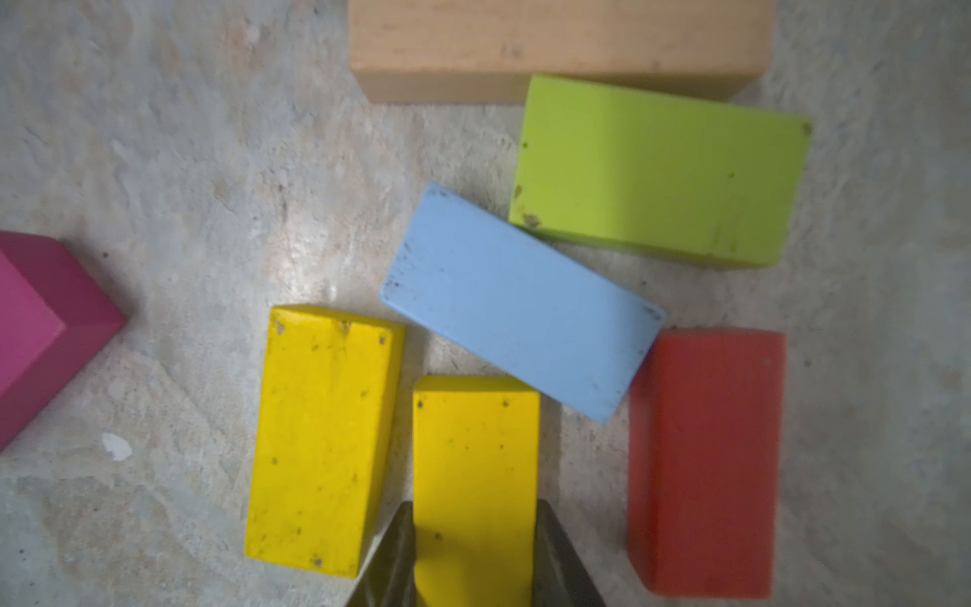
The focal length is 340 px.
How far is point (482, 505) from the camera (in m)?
0.082
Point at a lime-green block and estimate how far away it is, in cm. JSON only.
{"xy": [652, 173], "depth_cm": 7.4}
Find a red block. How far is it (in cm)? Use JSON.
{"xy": [706, 388], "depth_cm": 7.8}
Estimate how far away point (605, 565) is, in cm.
9.7
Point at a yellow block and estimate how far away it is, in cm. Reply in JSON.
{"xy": [332, 367], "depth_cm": 8.1}
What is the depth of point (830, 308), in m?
0.093
